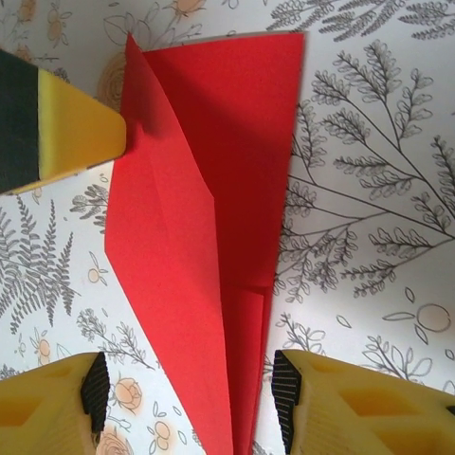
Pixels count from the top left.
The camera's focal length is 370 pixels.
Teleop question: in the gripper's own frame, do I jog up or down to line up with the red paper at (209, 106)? up
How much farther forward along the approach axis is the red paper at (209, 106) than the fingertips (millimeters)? 101
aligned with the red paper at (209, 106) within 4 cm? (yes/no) no
